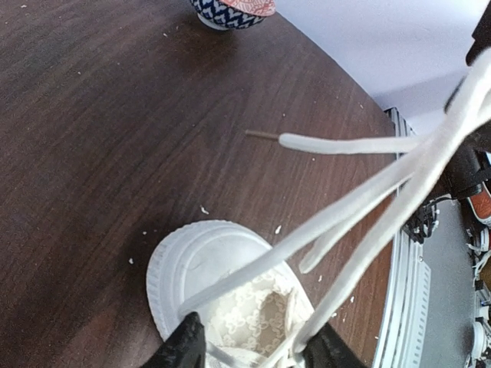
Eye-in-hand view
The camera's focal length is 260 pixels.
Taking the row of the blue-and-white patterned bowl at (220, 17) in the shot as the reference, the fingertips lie below it.
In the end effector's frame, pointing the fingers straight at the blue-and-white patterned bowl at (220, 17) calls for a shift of 0.04m left and 0.16m up.
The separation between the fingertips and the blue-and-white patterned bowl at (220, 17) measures 0.28m.
